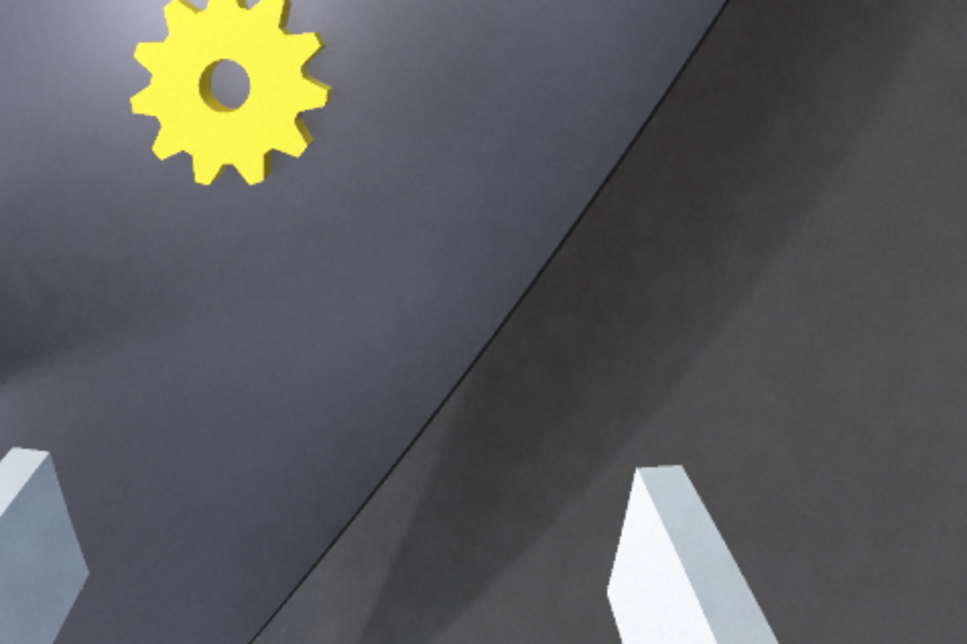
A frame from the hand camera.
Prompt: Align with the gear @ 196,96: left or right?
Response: Left

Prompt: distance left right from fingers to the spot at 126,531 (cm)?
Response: Left by 10 cm

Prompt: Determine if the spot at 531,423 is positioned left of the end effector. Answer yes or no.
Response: No

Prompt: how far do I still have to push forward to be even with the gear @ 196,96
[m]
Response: 0.10 m

